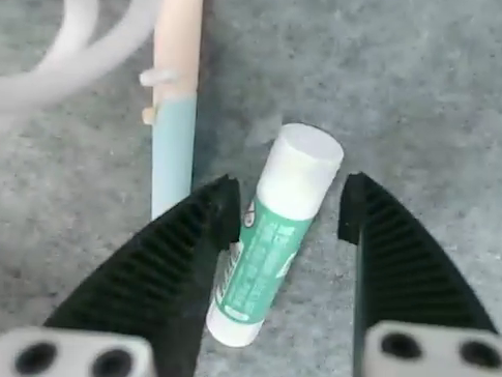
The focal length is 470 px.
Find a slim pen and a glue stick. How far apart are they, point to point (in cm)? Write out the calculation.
Slim pen: pixel (177, 42), depth ~ 12.2 cm
Glue stick: pixel (273, 239), depth ~ 14.2 cm
Gap in the image plane ~ 6.1 cm
Depth gap = 14.2 - 12.2 = 2.0 cm
Total distance = sqrt(gap in the image plane**2 + depth gap**2) = sqrt(6.1**2 + 2.0**2) = 6.4 cm
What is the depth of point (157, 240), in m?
0.105
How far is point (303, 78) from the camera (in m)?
0.135
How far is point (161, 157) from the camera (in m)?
0.139
